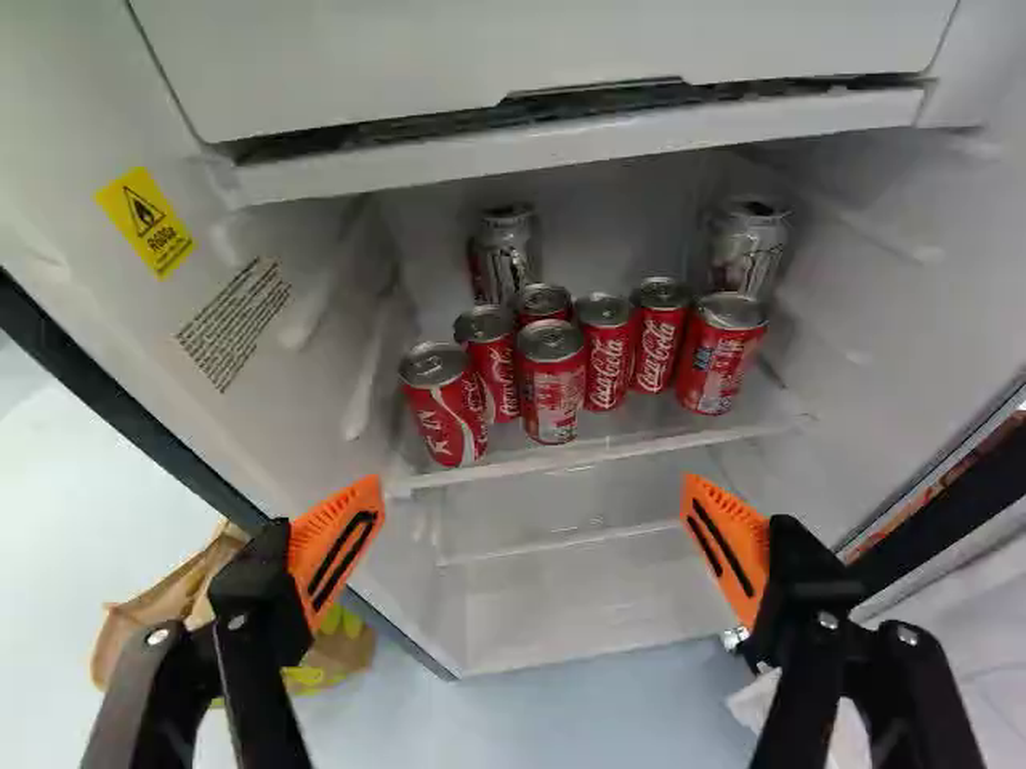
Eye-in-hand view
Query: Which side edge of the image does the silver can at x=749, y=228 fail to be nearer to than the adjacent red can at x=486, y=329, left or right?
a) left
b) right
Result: a) left
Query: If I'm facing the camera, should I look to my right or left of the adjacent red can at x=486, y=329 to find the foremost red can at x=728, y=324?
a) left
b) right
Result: a) left
